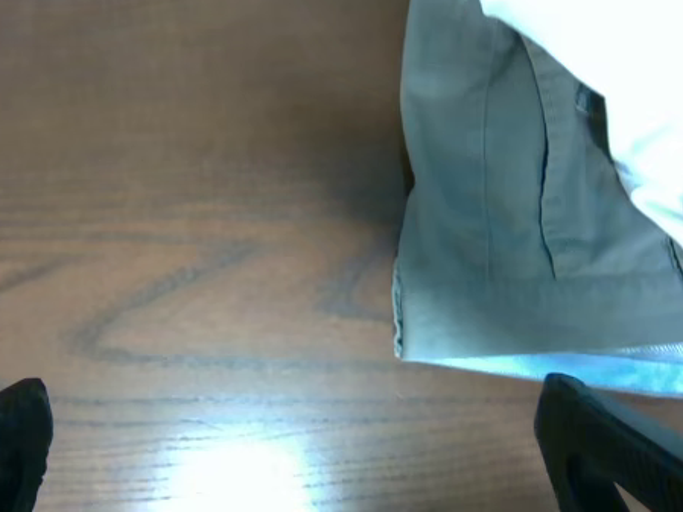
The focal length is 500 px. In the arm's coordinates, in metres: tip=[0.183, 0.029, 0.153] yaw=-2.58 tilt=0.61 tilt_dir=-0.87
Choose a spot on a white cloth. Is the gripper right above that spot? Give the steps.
White cloth: at (653, 28)
Spot straight below the gripper: (321, 358)
Offset right in the image ≈ 0.152 m
Offset up in the image ≈ 0.152 m
Image right, in the arm's axes = (cos(yaw), sin(yaw)) = (cos(-2.58), sin(-2.58)) = (-0.846, -0.533)
Image up, in the arm's axes = (-sin(yaw), cos(yaw)) = (0.533, -0.846)
Move = offset right × image right + offset up × image up = 0.152 × (-0.846, -0.533) + 0.152 × (0.533, -0.846) = (-0.048, -0.210) m
Target = tip + move = (0.183, 0.029) + (-0.048, -0.210) = (0.135, -0.181) m
Length of the move = √((-0.048)² + (-0.210)²) = 0.215 m
Lined up (within 0.02 m)? 0.215 ≥ 0.02, so no
